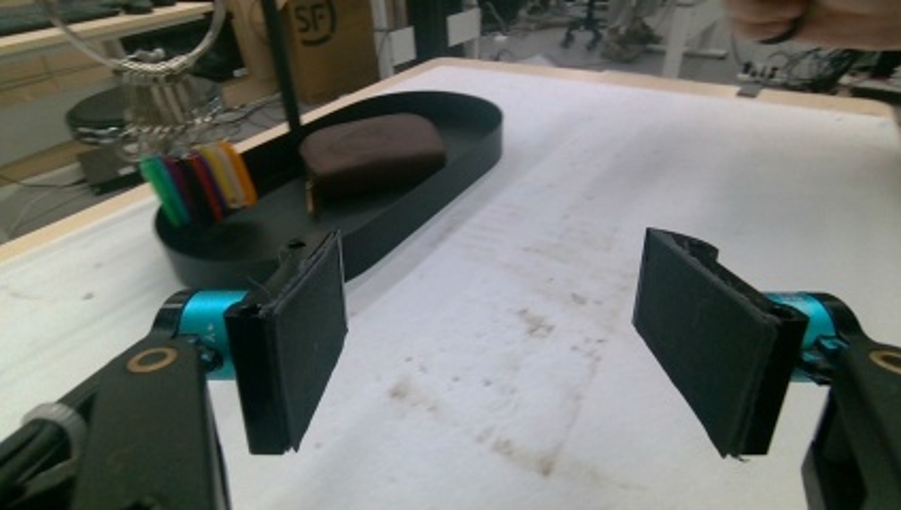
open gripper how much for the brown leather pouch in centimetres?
The width across the brown leather pouch works out to 10.7 cm.
